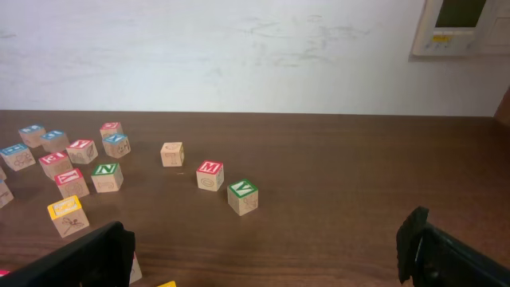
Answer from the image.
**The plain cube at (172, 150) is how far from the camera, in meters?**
0.416

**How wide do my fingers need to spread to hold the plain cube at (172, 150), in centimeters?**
3.5

